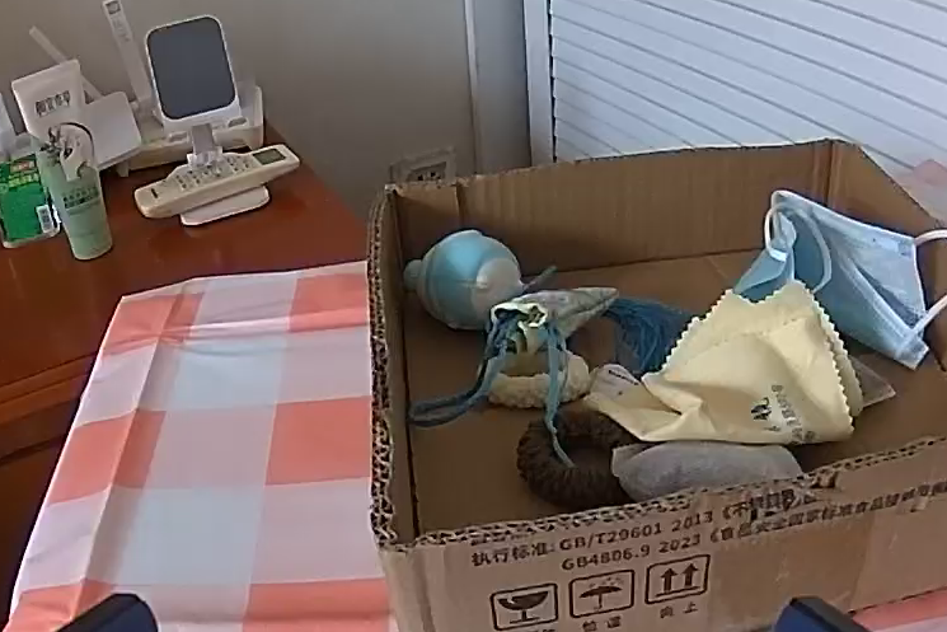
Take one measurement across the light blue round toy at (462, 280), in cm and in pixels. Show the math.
Physical span ≈ 4.8 cm
Opposite edges: (428, 314), (502, 242)
Span in pixels = √((502 - 428)² + (314 - 242)²) = 103 px
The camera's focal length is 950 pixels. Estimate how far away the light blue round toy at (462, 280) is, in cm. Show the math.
Depth = focal length × physical span / span in pixels = 950 × 4.8 / 103 = 44.3 cm
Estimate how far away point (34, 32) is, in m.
0.804
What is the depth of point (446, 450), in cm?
38.8
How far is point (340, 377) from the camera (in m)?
0.463
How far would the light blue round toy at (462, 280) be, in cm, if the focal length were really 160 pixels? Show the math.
Depth = focal length × physical span / span in pixels = 160 × 4.8 / 103 = 7.5 cm
